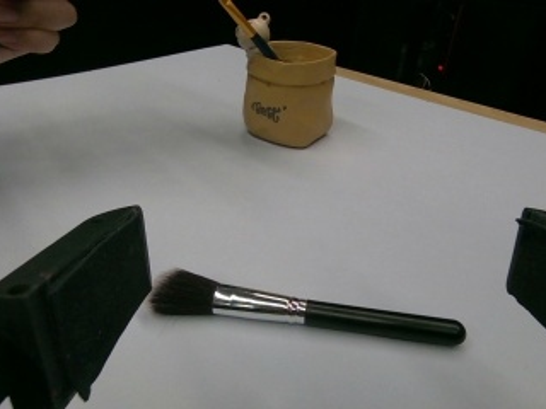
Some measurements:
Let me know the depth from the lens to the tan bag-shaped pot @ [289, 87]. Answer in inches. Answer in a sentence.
From the lens, the tan bag-shaped pot @ [289, 87] is about 12.0 inches away.
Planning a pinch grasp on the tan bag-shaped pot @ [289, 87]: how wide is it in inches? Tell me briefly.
The tan bag-shaped pot @ [289, 87] is approximately 3.1 inches in width.
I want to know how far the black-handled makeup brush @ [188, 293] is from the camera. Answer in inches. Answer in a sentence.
In this image, the depth of the black-handled makeup brush @ [188, 293] is roughly 7.1 inches.
